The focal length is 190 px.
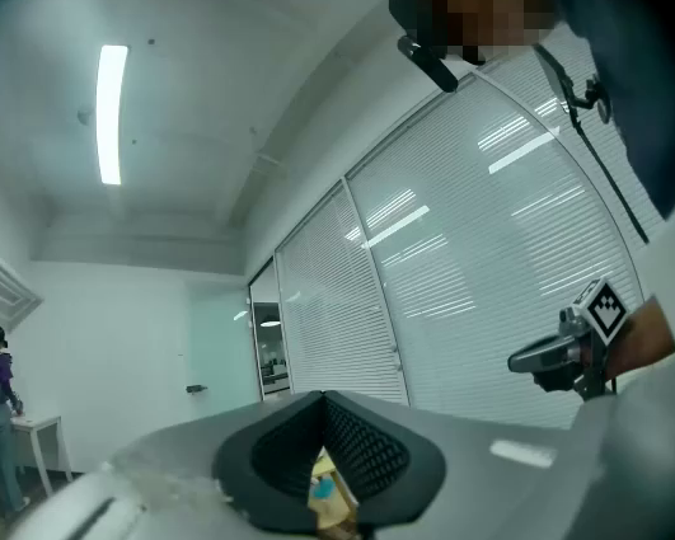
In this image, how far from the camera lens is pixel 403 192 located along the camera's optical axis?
1.026 metres

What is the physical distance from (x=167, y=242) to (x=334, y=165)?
2384 millimetres

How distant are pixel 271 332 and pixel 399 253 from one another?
2.833 m

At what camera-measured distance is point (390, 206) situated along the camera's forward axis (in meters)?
1.078

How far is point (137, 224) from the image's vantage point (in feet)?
5.920

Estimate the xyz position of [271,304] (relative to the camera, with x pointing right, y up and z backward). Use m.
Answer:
(-1.073, -0.555, -2.961)

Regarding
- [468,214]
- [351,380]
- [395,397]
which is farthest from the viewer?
[351,380]

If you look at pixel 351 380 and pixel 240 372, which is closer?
pixel 351 380

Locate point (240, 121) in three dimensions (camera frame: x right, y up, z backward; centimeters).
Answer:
(-90.2, 151.2, -152.6)

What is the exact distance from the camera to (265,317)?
318.7cm

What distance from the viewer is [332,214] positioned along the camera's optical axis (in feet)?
4.687

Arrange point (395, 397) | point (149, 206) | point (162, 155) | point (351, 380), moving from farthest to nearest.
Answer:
point (149, 206)
point (162, 155)
point (351, 380)
point (395, 397)

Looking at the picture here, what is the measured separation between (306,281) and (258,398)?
173.2cm

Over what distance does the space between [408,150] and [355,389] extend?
4.836ft

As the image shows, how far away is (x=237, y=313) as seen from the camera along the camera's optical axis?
2.286 meters

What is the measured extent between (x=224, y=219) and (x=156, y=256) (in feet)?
3.535

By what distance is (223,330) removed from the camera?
2065mm

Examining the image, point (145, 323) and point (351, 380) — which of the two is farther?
point (145, 323)

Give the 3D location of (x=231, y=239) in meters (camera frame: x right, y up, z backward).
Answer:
(-1.634, 0.508, -2.727)

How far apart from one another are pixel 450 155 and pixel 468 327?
81.8 centimetres

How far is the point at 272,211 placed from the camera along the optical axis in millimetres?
2059

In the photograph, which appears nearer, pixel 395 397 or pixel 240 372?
pixel 395 397

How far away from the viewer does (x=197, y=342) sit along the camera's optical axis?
1.796m
